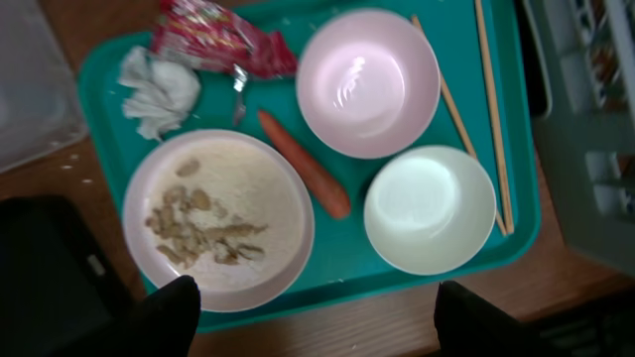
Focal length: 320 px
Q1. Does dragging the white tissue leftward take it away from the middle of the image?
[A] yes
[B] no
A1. [A] yes

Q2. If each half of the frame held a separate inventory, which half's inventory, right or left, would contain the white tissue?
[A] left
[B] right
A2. [A] left

